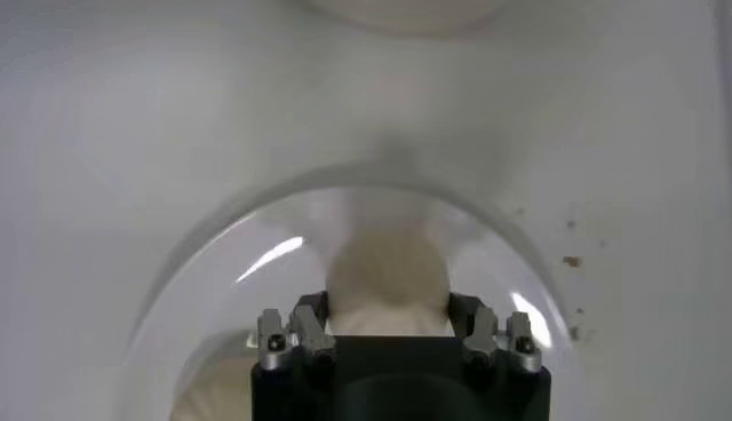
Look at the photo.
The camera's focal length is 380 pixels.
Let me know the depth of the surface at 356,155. The surface at 356,155 sits about 29.9 cm away.
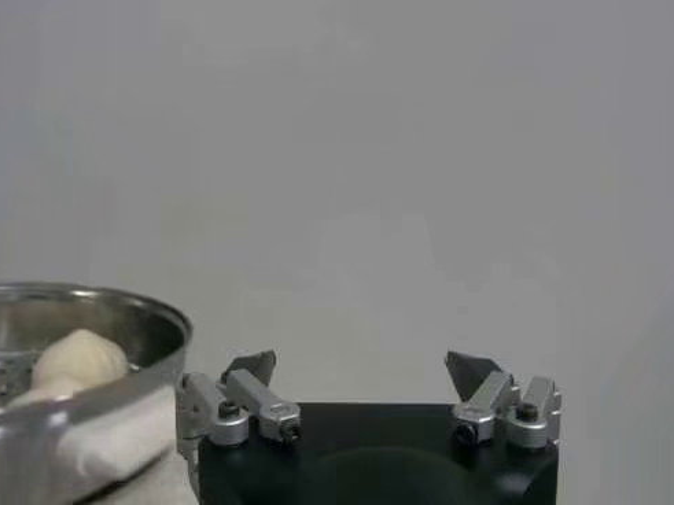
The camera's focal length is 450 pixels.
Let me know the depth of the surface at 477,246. The surface at 477,246 sits about 47.6 cm away.
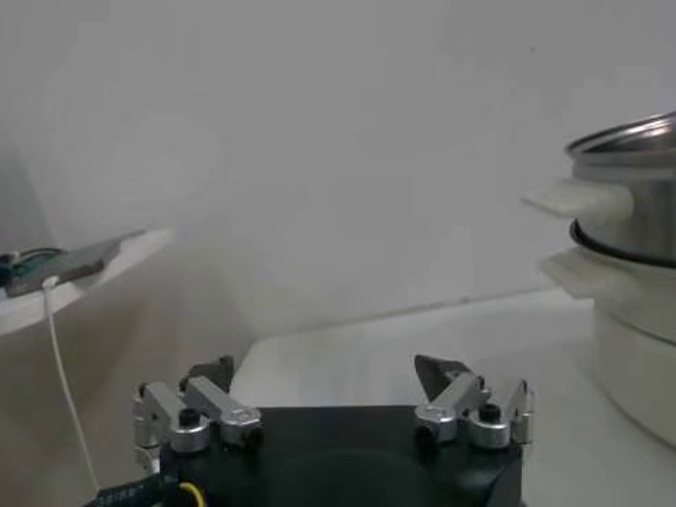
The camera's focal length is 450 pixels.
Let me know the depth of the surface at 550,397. The surface at 550,397 sits about 43.2 cm away.
